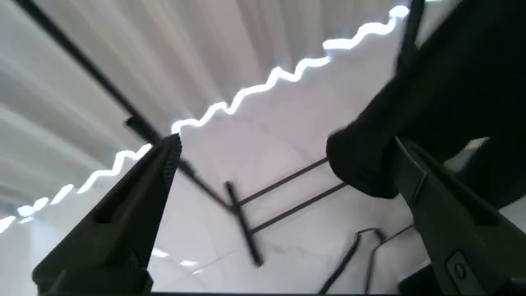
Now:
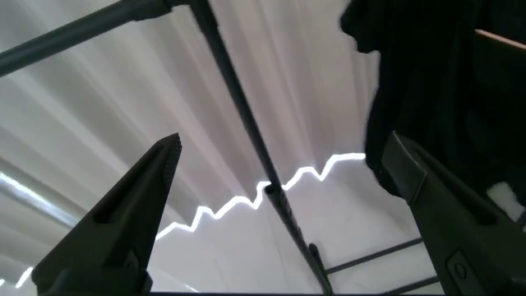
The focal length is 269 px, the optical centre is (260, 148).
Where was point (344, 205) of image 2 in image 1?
[257, 142]
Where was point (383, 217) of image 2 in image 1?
[289, 148]
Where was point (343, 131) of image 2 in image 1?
[250, 74]
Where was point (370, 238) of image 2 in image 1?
[278, 167]
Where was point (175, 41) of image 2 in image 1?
out of view
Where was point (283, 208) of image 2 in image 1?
[147, 138]
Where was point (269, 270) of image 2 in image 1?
[192, 209]
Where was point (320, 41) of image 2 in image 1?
out of view
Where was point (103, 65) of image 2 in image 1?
out of view
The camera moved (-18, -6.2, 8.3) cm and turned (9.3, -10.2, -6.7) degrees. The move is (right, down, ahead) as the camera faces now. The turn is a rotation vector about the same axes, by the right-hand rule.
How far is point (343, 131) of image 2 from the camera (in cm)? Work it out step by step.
Same point in image 1: (250, 74)
Lens distortion: small
Corrected for the turn = (250, 74) rotated by (-9.3, 10.2, 6.7) degrees = (304, 121)
Shift in x = 304 - 343 = -39 px
Pixels from centre = 304 - 260 = 44 px
Depth = (focal length · move right - pixels from centre · move ahead) / shift = (269 · (-18) - 44 · 8.3) / (-39) = (-4842 - 365.2) / (-39) = -5207.2 / (-39) = 133.5 cm
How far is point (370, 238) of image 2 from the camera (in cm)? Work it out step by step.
Same point in image 1: (278, 167)
Lens distortion: small
Corrected for the turn = (278, 167) rotated by (-9.3, 10.2, 6.7) degrees = (323, 218)
Shift in x = 323 - 370 = -47 px
Pixels from centre = 323 - 260 = 63 px
Depth = (focal length · move right - pixels from centre · move ahead) / shift = (269 · (-18) - 63 · 8.3) / (-47) = (-4842 - 522.9) / (-47) = -5364.9 / (-47) = 114.1 cm
